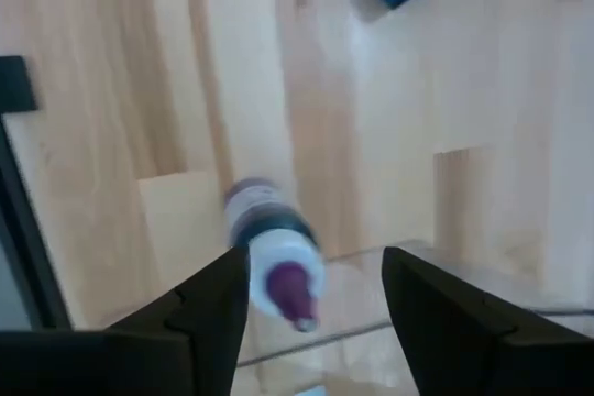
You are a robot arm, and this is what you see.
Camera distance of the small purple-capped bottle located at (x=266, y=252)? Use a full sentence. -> The distance from the camera to the small purple-capped bottle located at (x=266, y=252) is 0.116 m.
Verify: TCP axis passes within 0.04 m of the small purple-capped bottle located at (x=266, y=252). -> yes
